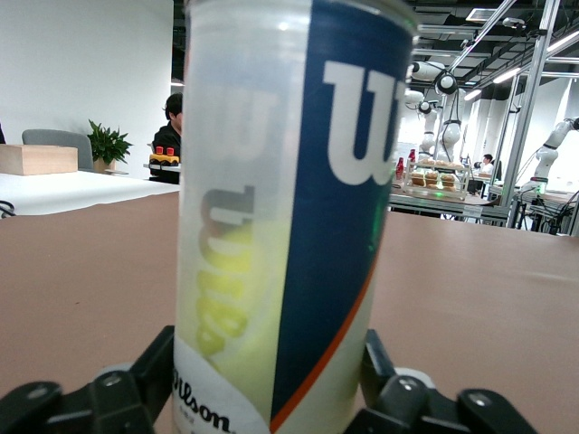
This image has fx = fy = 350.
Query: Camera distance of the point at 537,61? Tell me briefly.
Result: Approximately 61.6 in.
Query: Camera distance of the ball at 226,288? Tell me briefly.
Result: Approximately 4.0 in.
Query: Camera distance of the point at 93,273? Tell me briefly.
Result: Approximately 16.4 in.
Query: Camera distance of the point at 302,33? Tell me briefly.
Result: Approximately 3.4 in.
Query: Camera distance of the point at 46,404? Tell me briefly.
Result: Approximately 3.8 in.
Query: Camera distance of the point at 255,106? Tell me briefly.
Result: Approximately 3.6 in.
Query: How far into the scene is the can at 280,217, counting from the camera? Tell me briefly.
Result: Somewhere near 3.8 in.
